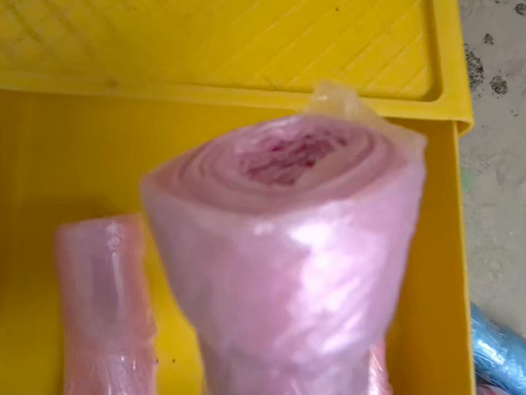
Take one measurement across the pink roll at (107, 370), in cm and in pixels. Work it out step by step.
Real size ~ 3.3 cm
Endpoints: (64, 372), (155, 368)
Size in the image = sqrt((155 - 64)**2 + (372 - 368)**2) = 91 px
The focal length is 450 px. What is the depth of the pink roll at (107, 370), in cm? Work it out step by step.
Depth = focal length * real size / size in the image = 450 * 3.3 / 91 = 16.3 cm
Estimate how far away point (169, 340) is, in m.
0.19
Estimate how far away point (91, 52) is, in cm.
15.0
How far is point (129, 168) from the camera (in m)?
0.21
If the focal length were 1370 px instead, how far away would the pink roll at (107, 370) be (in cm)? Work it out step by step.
Depth = focal length * real size / size in the image = 1370 * 3.3 / 91 = 49.7 cm
